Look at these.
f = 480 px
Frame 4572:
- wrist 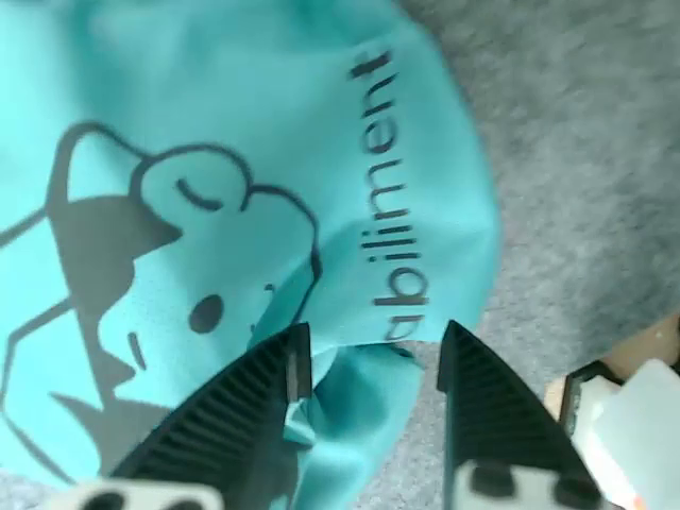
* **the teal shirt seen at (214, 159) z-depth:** 11.6 cm.
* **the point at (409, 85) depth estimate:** 13.9 cm.
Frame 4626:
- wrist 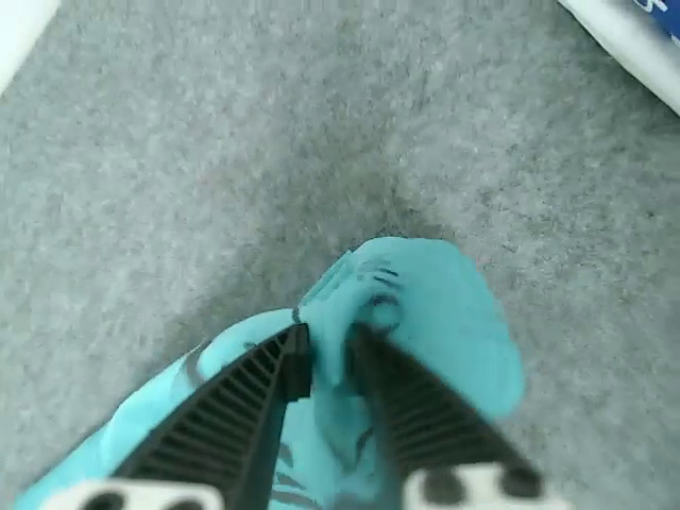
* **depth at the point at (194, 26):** 31.9 cm.
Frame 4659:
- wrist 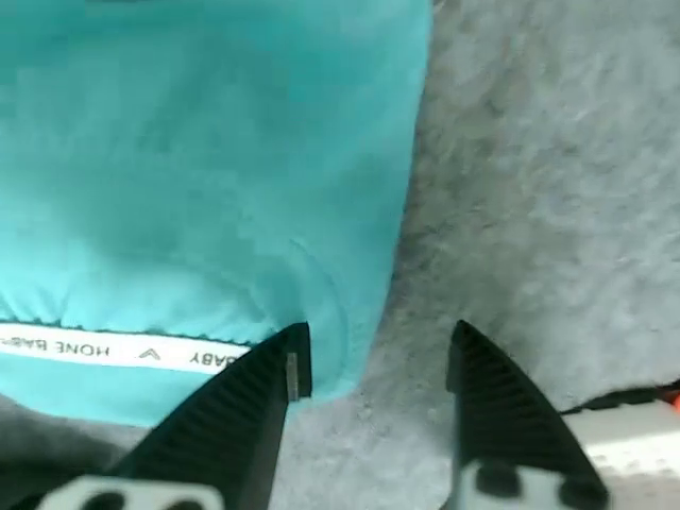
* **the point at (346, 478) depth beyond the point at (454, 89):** 6.6 cm.
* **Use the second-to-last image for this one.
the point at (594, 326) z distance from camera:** 24.8 cm.
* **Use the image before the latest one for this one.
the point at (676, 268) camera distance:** 24.4 cm.
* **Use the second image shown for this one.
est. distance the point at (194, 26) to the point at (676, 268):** 31.9 cm.
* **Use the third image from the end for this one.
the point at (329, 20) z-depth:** 14.4 cm.
